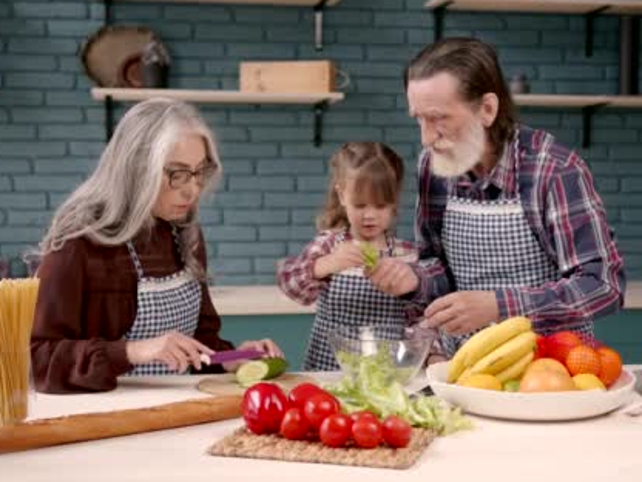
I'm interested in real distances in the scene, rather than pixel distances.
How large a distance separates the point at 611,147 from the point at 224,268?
1.93 meters

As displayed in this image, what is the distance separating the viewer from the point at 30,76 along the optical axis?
4573 mm

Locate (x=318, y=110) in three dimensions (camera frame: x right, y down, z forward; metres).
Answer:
(-0.01, -0.59, 4.67)

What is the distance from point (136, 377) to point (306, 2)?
261cm

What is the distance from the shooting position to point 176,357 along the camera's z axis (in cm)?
214

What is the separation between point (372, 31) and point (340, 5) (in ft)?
0.63

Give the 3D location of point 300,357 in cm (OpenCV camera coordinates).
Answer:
(-8, 47, 414)

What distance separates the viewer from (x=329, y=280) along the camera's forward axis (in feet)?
10.5

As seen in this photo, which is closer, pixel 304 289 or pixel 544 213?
pixel 544 213

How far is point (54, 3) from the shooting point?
15.0 ft

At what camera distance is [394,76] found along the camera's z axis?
4.77 metres

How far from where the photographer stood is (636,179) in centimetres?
493

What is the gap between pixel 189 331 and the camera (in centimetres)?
265

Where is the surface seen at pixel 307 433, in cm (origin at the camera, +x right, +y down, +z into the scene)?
(-2, 32, 173)

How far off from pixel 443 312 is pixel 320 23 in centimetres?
264

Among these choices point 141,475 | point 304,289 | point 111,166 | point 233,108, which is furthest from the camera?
point 233,108

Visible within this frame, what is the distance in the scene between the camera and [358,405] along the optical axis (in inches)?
72.0

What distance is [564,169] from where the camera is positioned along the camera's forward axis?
8.39ft

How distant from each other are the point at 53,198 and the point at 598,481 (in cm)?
355

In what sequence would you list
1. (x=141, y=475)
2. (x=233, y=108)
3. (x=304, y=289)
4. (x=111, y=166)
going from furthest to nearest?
(x=233, y=108) > (x=304, y=289) > (x=111, y=166) > (x=141, y=475)

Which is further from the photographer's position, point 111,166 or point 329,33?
point 329,33

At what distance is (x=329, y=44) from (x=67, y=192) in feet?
4.47

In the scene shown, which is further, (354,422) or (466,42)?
(466,42)
